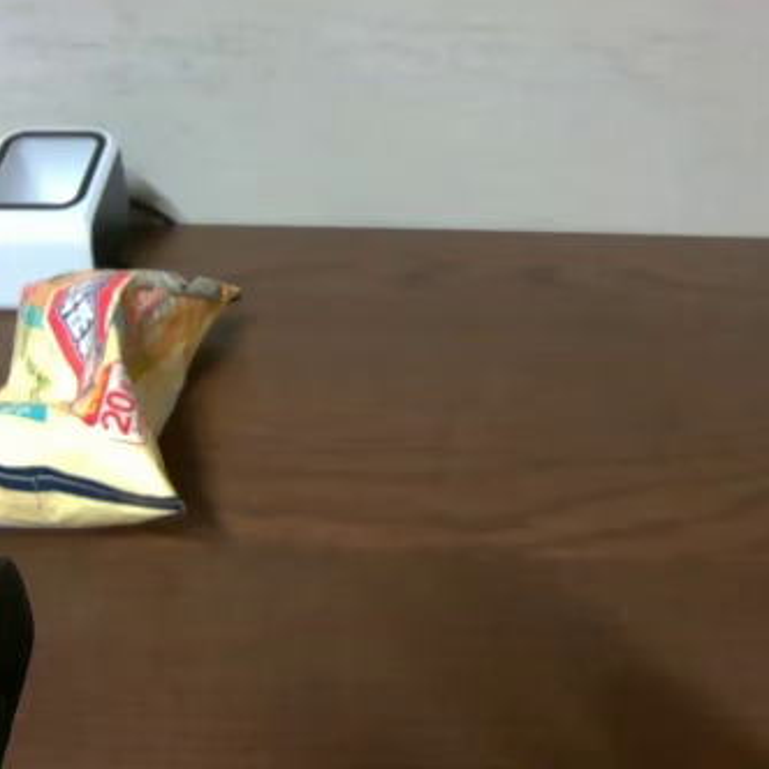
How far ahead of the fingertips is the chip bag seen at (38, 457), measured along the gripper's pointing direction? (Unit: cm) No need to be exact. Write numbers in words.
Seventeen centimetres.
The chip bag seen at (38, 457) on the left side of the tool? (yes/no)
Yes.
